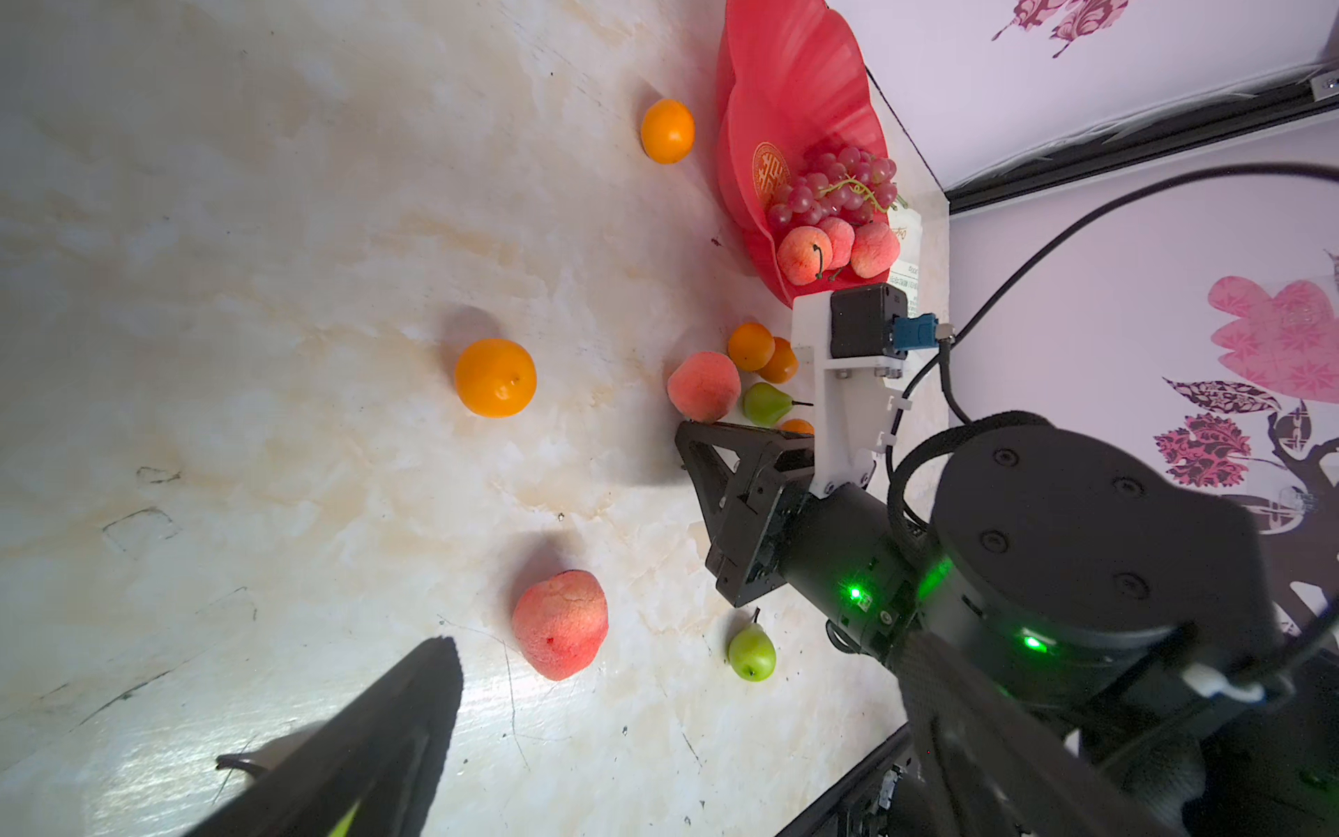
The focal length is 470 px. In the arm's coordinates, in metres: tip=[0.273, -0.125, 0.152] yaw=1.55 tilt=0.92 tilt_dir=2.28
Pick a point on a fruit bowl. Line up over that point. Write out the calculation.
Fruit bowl: at (792, 88)
Spot straight below the gripper: (430, 556)
Offset right in the image ≈ 0.262 m
Offset up in the image ≈ 0.324 m
Image right, in the arm's axes = (cos(yaw), sin(yaw)) = (cos(1.55), sin(1.55)) = (0.021, 1.000)
Image up, in the arm's axes = (-sin(yaw), cos(yaw)) = (-1.000, 0.021)
Move = offset right × image right + offset up × image up = 0.262 × (0.021, 1.000) + 0.324 × (-1.000, 0.021) = (-0.318, 0.269) m
Target = tip + move = (0.273, -0.125) + (-0.318, 0.269) = (-0.045, 0.144) m
Distance to move = √((-0.318)² + 0.269²) = 0.417 m
Lined up already (within 0.02 m)? 0.417 ≥ 0.02, so no
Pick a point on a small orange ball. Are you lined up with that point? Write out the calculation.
Small orange ball: at (495, 367)
Spot straight below the gripper: (430, 556)
Offset right in the image ≈ 0.011 m
Offset up in the image ≈ 0.072 m
Image right, in the arm's axes = (cos(yaw), sin(yaw)) = (cos(1.55), sin(1.55)) = (0.021, 1.000)
Image up, in the arm's axes = (-sin(yaw), cos(yaw)) = (-1.000, 0.021)
Move = offset right × image right + offset up × image up = 0.011 × (0.021, 1.000) + 0.072 × (-1.000, 0.021) = (-0.072, 0.013) m
Target = tip + move = (0.273, -0.125) + (-0.072, 0.013) = (0.201, -0.112) m
Distance to move = √((-0.072)² + 0.013²) = 0.073 m
Lined up (within 0.02 m)? 0.073 ≥ 0.02, so no
